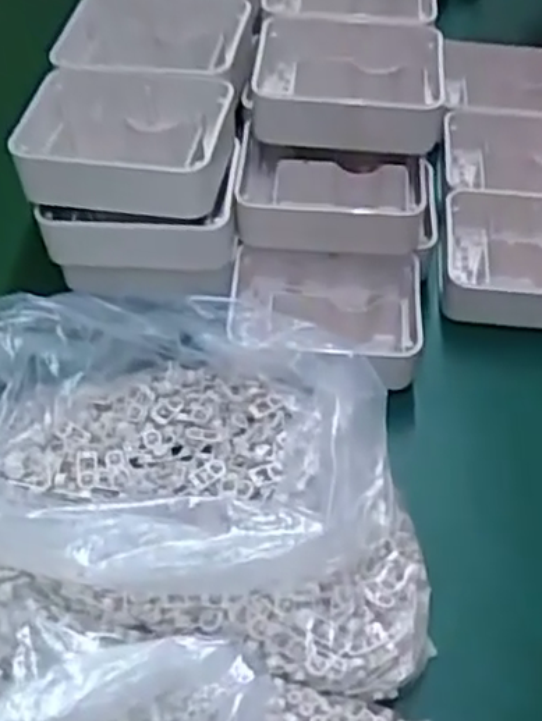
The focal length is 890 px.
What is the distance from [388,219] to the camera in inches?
22.95

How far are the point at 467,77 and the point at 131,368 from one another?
0.401m

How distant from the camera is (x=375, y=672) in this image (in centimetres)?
45.7

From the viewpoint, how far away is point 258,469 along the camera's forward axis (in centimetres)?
52.8

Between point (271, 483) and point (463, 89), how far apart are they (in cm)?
42.3

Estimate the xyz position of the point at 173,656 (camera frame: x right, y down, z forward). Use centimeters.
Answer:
(-4.2, 12.9, 38.4)

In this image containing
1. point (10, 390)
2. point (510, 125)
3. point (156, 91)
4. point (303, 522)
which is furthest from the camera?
point (510, 125)

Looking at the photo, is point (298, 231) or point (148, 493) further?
point (298, 231)

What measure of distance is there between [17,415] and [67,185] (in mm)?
144

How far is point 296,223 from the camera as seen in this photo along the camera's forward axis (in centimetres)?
59.2

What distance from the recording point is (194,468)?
1.778 feet

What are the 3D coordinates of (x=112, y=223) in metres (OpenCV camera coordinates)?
(-0.100, -0.086, 0.564)

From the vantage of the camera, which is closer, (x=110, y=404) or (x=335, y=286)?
(x=110, y=404)

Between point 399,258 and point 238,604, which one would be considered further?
point 399,258

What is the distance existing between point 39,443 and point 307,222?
8.78 inches

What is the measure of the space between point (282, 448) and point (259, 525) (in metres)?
0.090

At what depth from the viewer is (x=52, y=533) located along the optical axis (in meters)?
0.433

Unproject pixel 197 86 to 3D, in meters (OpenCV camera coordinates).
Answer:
(-0.049, -0.180, 0.593)

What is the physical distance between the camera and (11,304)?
51.6 centimetres

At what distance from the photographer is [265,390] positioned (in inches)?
22.10

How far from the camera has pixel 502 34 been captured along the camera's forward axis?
0.945 metres

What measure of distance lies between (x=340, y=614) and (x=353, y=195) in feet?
0.946

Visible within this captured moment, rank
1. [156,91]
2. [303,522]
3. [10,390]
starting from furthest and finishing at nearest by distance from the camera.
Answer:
[156,91], [10,390], [303,522]
